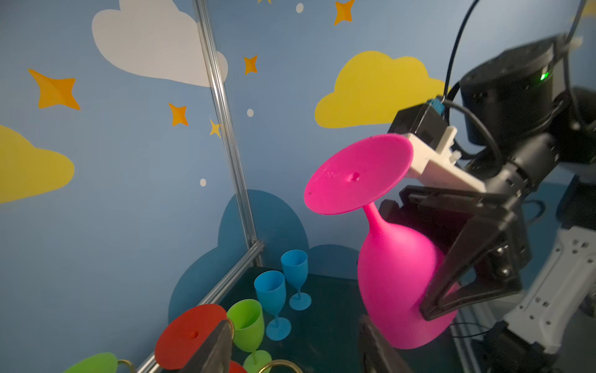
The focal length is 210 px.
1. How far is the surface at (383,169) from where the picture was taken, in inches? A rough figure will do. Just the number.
5
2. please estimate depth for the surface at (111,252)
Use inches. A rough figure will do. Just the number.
18
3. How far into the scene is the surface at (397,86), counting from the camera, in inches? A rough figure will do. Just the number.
22
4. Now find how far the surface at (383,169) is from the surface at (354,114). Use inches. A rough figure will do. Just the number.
22
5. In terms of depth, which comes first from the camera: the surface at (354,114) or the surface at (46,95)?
surface at (46,95)
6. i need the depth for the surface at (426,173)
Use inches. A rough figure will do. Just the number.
7
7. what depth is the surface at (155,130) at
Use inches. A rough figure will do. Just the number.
21
